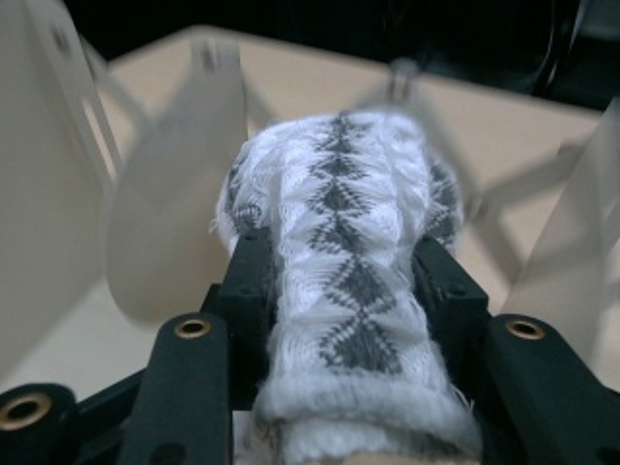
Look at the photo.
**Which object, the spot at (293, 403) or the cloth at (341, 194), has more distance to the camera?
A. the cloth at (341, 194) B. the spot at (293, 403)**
A

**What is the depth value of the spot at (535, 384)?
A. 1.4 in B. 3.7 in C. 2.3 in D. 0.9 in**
C

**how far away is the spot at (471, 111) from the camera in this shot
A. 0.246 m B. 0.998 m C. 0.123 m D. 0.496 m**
D

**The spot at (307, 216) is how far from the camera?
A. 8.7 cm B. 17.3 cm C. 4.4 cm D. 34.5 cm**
A

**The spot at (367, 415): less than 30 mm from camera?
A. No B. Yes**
A

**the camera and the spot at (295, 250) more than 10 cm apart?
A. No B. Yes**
A

